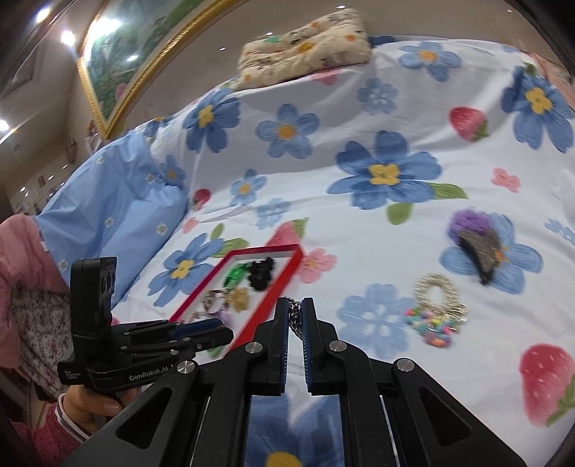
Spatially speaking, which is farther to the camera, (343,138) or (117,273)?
(117,273)

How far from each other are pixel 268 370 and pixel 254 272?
359 millimetres

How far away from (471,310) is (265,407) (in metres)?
0.264

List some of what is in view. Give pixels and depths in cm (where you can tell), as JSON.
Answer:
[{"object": "silver chain", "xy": [295, 320]}, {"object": "light blue pillow", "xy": [115, 201], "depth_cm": 75.2}, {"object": "patterned pillow", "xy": [306, 47]}, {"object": "white sheet", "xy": [359, 223], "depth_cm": 40.8}]

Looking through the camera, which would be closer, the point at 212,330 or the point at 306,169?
the point at 212,330

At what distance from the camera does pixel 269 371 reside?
0.232ft

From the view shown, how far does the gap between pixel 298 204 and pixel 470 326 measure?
465 millimetres

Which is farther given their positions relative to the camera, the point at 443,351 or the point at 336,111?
the point at 336,111

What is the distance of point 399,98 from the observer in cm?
42.5

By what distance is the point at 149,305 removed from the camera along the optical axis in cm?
50.5

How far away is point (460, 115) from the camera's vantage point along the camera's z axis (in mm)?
358

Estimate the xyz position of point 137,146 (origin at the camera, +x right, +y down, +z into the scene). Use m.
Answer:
(-0.756, -0.488, 0.807)

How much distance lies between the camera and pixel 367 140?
0.510 meters

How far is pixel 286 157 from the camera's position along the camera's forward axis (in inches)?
23.94

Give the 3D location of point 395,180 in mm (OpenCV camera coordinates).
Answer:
(243, -157, 466)

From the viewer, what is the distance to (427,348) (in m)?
0.192

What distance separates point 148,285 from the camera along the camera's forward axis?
0.596 m

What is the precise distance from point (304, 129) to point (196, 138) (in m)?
0.398
